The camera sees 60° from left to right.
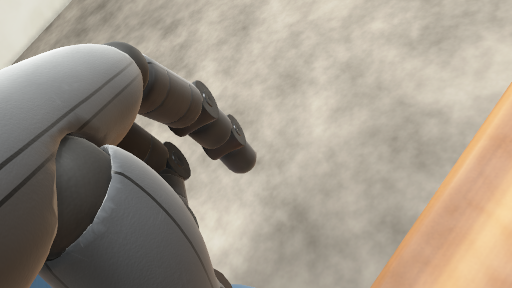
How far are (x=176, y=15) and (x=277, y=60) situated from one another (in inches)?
32.30

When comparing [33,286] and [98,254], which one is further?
[33,286]

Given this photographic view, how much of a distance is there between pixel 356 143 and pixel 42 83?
1.219m

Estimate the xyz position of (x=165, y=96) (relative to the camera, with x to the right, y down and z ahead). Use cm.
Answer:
(-3.0, -1.6, 14.8)

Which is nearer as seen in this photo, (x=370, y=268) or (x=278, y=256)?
(x=370, y=268)

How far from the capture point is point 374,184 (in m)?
1.163

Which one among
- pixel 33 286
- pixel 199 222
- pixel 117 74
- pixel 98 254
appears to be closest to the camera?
pixel 98 254

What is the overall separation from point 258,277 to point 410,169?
1.612 ft

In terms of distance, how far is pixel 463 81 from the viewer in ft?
3.932

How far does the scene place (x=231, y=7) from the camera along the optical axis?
6.539ft

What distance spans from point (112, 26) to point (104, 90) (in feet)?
8.604

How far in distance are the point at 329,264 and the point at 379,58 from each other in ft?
2.206

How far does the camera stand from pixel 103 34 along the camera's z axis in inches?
99.15

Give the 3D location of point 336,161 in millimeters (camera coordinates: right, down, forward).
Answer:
(231, 50, 1262)

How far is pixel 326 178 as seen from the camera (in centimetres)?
124.7

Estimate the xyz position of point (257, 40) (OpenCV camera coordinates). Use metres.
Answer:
(0.006, -0.414, 1.761)

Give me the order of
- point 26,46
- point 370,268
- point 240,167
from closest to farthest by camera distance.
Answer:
point 240,167, point 370,268, point 26,46

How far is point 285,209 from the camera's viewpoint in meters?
1.259

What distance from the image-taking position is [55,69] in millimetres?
96

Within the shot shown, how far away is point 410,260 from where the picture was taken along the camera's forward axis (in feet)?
0.793

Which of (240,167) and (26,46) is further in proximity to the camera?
(26,46)

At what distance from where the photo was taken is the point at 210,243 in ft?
4.352

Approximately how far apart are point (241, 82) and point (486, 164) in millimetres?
1451
